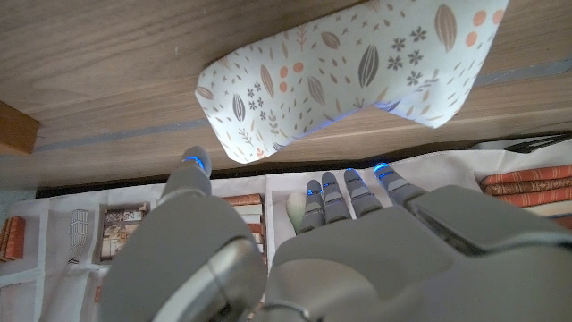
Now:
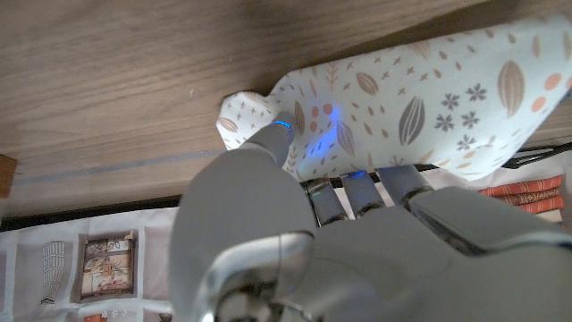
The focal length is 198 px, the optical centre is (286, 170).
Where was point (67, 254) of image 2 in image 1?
[90, 221]
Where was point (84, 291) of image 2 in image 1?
[103, 254]
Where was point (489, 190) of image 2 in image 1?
[497, 177]
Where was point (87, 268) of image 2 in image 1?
[106, 234]
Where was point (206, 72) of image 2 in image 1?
[185, 26]
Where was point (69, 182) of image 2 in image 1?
[86, 149]
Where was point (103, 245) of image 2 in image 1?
[119, 215]
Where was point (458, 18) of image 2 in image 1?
out of view
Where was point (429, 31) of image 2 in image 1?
out of view
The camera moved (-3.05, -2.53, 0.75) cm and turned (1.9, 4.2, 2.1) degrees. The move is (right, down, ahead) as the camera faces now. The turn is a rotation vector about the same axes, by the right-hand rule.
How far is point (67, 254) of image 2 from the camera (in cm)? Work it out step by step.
In image 1: (90, 221)
Lens distortion: small, but non-square pixels can throw off triangulation
Estimated depth ~ 49.1 cm
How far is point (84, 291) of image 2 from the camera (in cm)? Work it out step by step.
In image 1: (103, 254)
Lens distortion: small, but non-square pixels can throw off triangulation
Estimated depth ~ 45.9 cm
